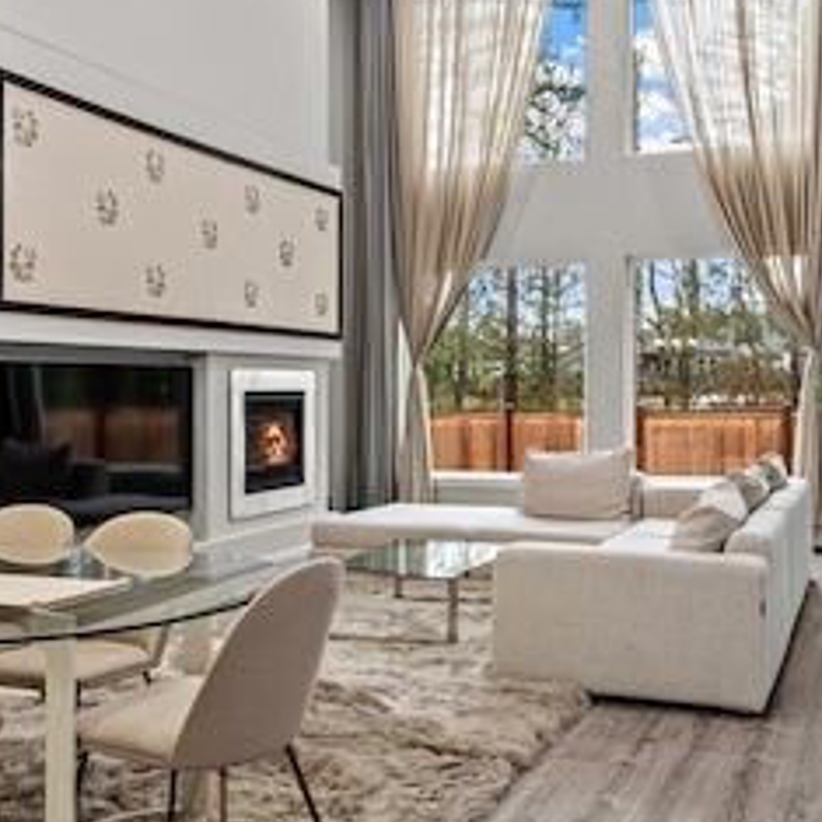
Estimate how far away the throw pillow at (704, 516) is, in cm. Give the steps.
Endpoints: (736, 485), (674, 551)
True size ~ 33.1 cm
Apparent size = sqrt((736 - 674)**2 + (551 - 485)**2) = 91 px
Focal length ~ 1080 px
Distance from the camera = focal length * true size / apparent size = 1080 * 33.1 / 91 = 392.8 cm
